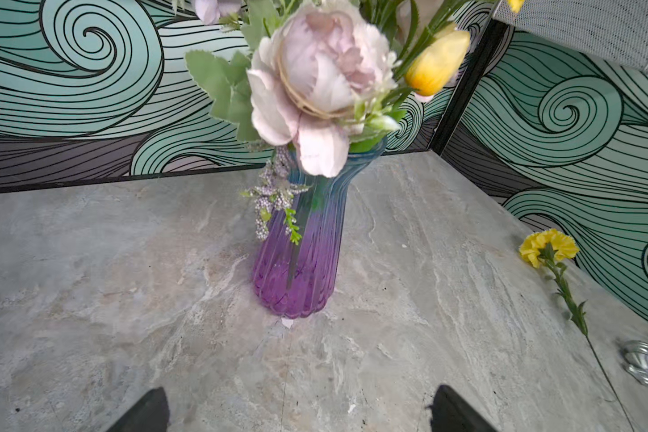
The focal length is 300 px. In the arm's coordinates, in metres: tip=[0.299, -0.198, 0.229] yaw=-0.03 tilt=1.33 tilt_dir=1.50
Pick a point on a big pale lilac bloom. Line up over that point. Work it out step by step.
Big pale lilac bloom: at (317, 77)
Spot straight below the gripper: below the picture
Gap right in the picture ~ -0.003 m
Gap up in the picture ~ 0.086 m
Picture right, in the arm's axes = (cos(yaw), sin(yaw)) = (cos(-0.03), sin(-0.03)) = (1.000, -0.030)
Picture up, in the arm's axes = (-sin(yaw), cos(yaw)) = (0.030, 1.000)
Move = gap right * picture right + gap up * picture up = -0.003 * (1.000, -0.030) + 0.086 * (0.030, 1.000) = (0.000, 0.086) m
New position = tip + move = (0.299, -0.198) + (0.000, 0.086) = (0.299, -0.112) m
Distance to move = sqrt(0.000**2 + 0.086**2) = 0.086 m
Lined up before the move (within 0.02 m)? 0.086 >= 0.02, so no
